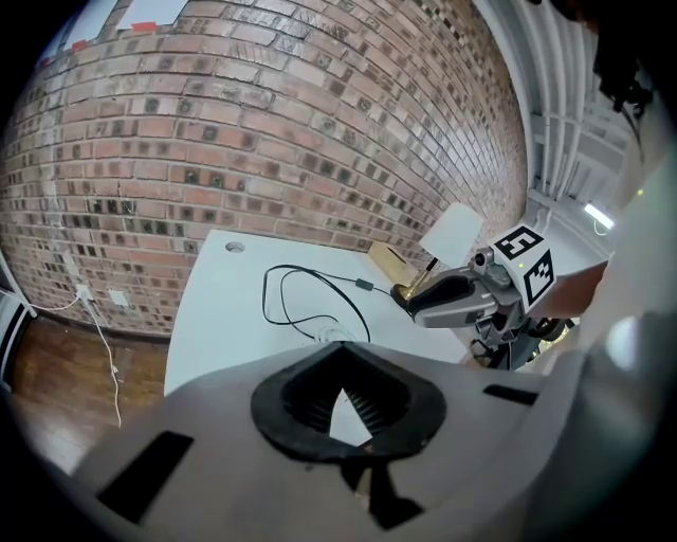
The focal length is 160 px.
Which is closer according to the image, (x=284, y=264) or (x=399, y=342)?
(x=399, y=342)

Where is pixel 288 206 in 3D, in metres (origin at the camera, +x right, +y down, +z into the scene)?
(-0.171, -0.197, 0.509)

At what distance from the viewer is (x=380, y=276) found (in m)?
0.648

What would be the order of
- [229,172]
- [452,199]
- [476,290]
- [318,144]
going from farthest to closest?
[452,199] → [318,144] → [229,172] → [476,290]

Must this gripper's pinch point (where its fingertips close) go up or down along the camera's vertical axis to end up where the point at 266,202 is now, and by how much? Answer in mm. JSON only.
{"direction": "up", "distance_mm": 255}

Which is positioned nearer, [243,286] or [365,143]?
[243,286]

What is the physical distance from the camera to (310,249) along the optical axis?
1.965 ft

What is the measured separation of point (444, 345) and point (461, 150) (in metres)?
0.946

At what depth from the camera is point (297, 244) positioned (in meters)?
0.591

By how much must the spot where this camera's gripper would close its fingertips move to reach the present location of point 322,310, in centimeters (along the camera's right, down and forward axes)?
(-4.8, 5.5, 26.3)

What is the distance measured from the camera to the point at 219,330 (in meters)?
0.229

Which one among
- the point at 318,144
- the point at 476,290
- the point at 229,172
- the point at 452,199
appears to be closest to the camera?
the point at 476,290

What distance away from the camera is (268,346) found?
249mm

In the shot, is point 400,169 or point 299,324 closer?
point 299,324

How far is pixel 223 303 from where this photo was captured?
0.898 ft

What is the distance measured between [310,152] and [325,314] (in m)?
0.468

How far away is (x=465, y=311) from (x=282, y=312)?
0.318m

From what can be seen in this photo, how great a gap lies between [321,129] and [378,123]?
0.206m

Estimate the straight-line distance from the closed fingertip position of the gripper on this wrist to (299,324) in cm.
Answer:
23.5

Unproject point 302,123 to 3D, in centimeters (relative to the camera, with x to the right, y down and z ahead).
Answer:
(-10.5, -40.6, 36.1)

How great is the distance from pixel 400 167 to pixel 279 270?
604 millimetres

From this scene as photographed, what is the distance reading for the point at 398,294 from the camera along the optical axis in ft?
1.792

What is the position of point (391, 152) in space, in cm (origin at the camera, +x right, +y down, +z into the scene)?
(20.2, -42.8, 51.9)

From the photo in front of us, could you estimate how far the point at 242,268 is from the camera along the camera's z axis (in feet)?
1.221

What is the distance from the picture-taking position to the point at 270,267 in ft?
1.385

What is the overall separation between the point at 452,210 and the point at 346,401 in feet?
1.789

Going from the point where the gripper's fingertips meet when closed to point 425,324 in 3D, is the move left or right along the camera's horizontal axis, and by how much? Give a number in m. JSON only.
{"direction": "right", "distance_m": 0.103}
